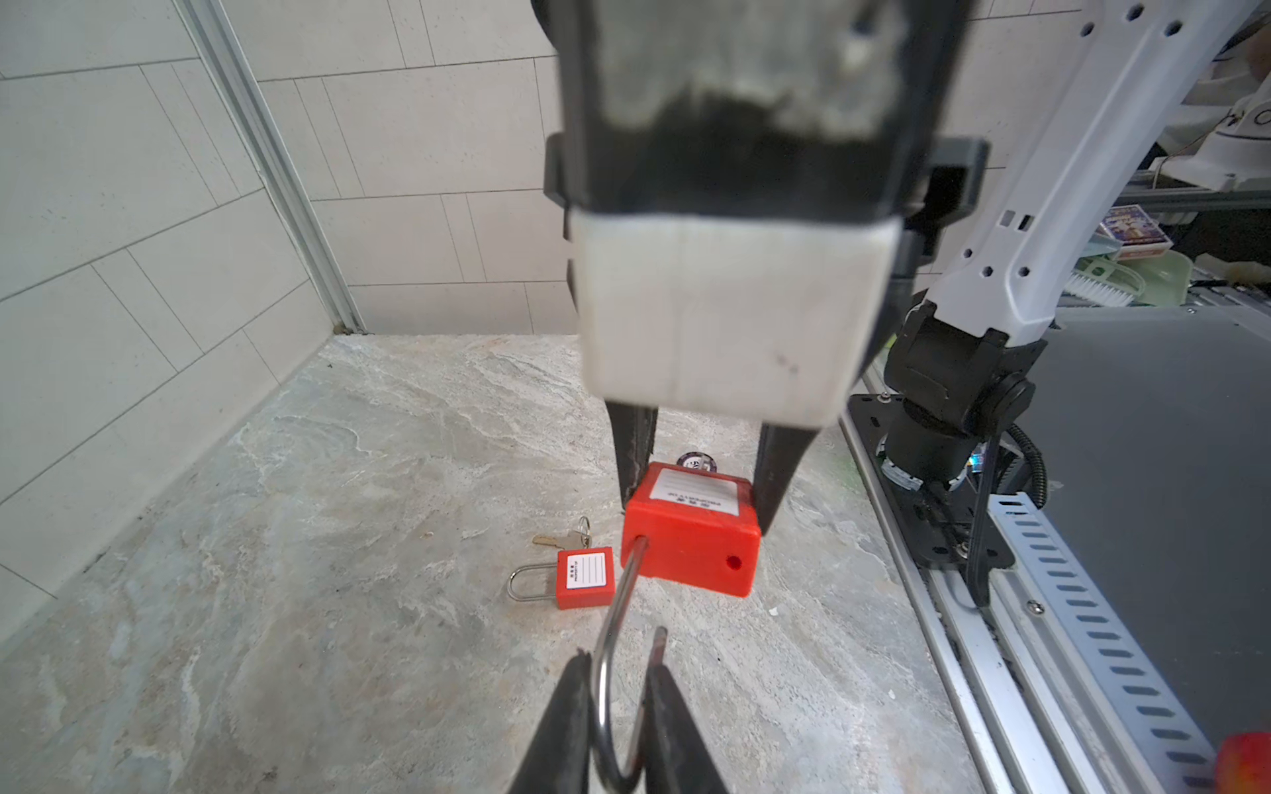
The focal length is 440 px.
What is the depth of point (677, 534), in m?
0.124
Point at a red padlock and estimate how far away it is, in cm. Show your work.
Position in the image: (690, 508)
Endpoints: (625, 515), (760, 541)
Size in the image = √((760 − 625)² + (541 − 515)²) = 137 px
True size ≈ 3.7 cm
Distance from the camera = focal length × true size ÷ size in the image = 440 × 3.7 ÷ 137 = 11.9 cm
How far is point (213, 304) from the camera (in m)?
0.549
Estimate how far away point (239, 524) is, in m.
0.440
